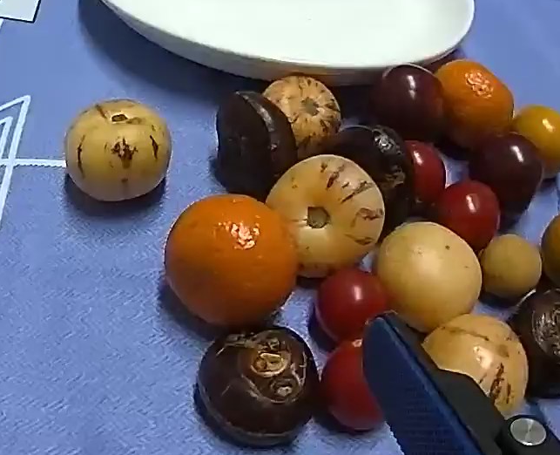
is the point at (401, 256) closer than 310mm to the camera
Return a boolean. true
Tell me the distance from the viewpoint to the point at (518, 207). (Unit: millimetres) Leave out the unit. 232
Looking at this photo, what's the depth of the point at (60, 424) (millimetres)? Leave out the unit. 161
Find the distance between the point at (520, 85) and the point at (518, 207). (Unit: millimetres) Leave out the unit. 132
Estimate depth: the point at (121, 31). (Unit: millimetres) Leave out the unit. 295
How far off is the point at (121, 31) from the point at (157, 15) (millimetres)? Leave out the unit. 24
